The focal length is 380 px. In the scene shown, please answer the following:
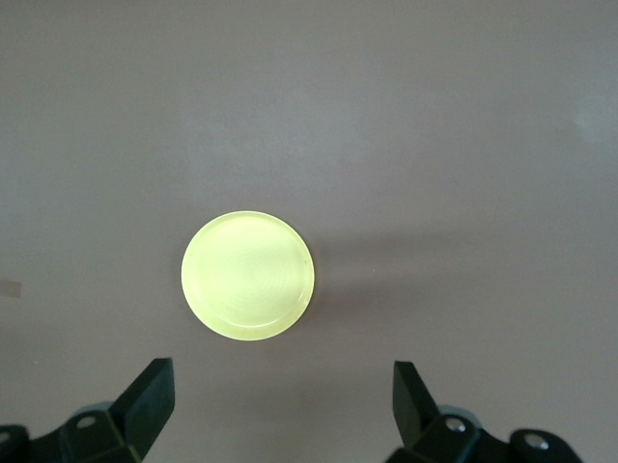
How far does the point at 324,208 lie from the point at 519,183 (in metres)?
0.278

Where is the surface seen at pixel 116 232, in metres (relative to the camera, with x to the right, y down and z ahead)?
(-0.278, 0.000, 0.529)

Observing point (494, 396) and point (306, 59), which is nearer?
point (306, 59)

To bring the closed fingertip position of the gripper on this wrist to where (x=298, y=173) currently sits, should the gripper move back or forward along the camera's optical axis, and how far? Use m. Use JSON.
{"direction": "forward", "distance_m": 0.359}

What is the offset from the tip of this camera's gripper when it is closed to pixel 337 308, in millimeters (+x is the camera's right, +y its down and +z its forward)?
(49, 50, 381)

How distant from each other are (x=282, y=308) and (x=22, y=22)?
522 mm

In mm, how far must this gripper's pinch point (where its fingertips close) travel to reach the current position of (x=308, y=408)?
448

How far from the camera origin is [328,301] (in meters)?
0.544

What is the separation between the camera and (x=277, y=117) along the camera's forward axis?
1.684 ft

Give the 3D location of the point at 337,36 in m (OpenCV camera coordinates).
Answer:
(0.035, -0.266, 0.502)

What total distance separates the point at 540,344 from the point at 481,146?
308 millimetres

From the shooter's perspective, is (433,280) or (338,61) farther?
(433,280)

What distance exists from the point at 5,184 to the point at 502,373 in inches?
30.31

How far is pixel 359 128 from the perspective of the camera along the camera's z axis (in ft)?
1.693

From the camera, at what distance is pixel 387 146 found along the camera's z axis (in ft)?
1.703

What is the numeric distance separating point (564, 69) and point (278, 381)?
23.61 inches

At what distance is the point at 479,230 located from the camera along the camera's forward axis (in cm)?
53.3

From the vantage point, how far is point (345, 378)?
21.92 inches

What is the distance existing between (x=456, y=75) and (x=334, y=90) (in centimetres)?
16.8

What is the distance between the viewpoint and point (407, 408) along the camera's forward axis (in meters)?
0.126

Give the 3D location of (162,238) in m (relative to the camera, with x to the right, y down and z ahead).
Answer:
(-0.212, 0.008, 0.531)

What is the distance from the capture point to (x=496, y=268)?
540mm

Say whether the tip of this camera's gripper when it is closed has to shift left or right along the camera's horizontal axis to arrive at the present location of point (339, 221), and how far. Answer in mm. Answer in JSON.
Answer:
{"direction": "right", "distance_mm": 50}

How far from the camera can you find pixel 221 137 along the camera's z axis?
0.516 m
